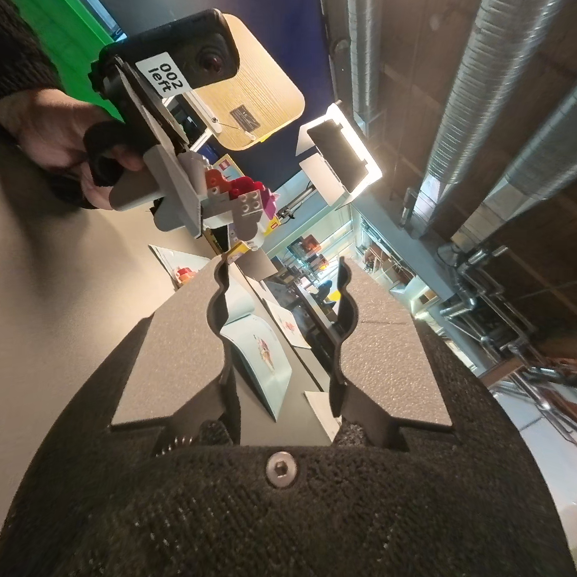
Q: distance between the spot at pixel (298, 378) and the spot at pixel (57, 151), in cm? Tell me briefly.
Going straight from the spot at pixel (298, 378) to the spot at pixel (57, 151) covers 42.4 centimetres.
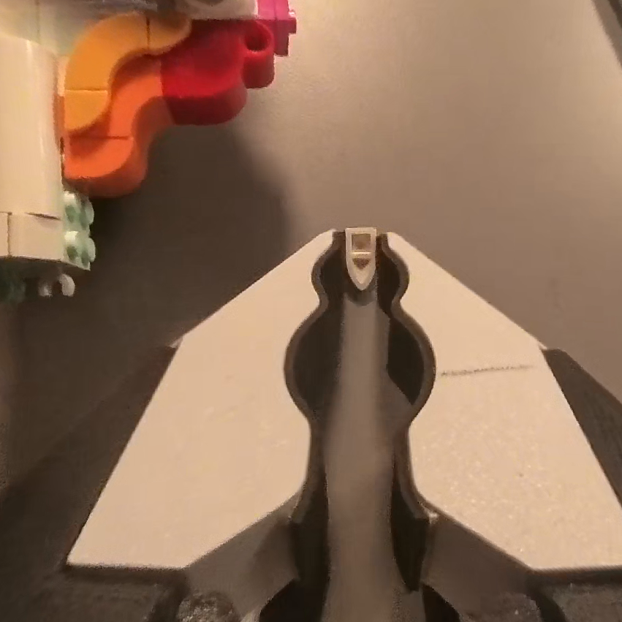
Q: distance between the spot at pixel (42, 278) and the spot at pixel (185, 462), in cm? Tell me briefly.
Going straight from the spot at pixel (42, 278) to the spot at pixel (185, 462) covers 6.3 centimetres.
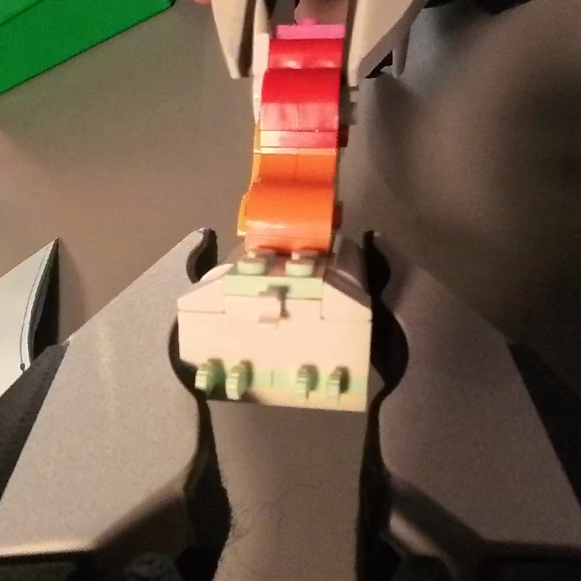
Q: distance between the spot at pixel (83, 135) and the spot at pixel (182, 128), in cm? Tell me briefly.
Going straight from the spot at pixel (83, 135) to the spot at pixel (182, 128) covers 10.8 centimetres.
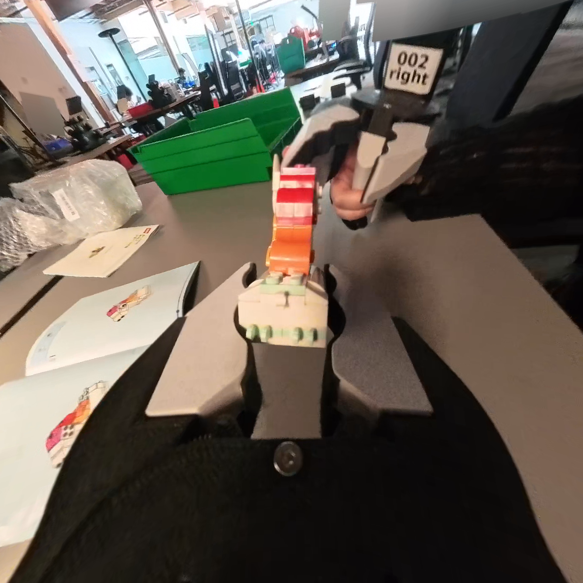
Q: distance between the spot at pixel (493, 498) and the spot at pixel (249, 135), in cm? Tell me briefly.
Going straight from the spot at pixel (493, 498) to the spot at pixel (249, 135) covers 46.4 centimetres.
